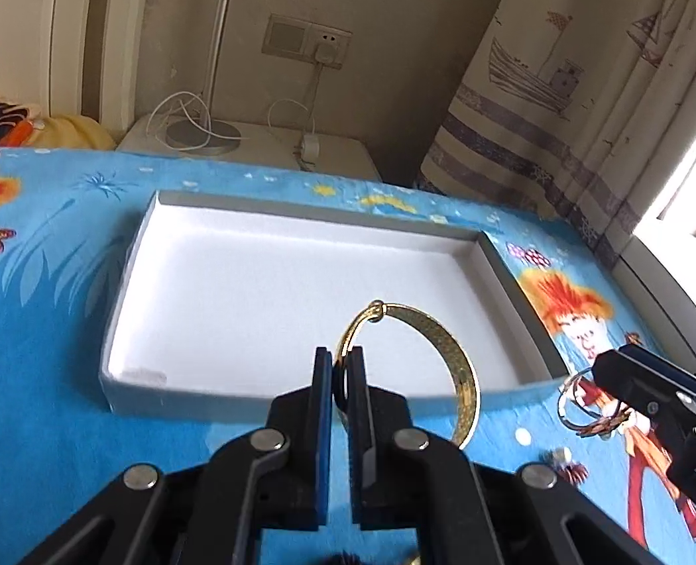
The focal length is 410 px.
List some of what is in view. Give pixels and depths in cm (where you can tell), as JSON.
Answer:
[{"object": "gold bangle", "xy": [448, 348]}, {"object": "white-lined tray", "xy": [183, 256], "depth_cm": 27.7}, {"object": "nightstand", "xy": [269, 150], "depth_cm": 74.5}]

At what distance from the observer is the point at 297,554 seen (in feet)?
0.523

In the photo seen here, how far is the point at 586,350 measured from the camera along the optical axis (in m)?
0.331

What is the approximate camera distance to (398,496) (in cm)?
6.5

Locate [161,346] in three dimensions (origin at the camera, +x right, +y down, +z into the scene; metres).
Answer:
(-0.108, 0.038, 0.219)

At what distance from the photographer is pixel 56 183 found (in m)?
0.280

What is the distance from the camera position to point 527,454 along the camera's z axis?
0.770 feet

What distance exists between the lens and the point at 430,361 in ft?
0.889

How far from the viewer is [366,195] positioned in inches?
15.97

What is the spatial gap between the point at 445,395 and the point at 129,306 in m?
0.189

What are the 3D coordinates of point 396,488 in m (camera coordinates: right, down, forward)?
(0.009, 0.037, 0.067)

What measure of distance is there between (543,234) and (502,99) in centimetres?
25.3

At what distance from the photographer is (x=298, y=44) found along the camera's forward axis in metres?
0.734

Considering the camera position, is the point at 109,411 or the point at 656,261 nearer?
the point at 109,411

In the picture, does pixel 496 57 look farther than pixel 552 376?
Yes

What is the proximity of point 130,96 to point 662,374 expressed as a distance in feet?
2.989

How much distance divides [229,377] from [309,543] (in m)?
0.101

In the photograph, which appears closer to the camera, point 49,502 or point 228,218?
point 49,502
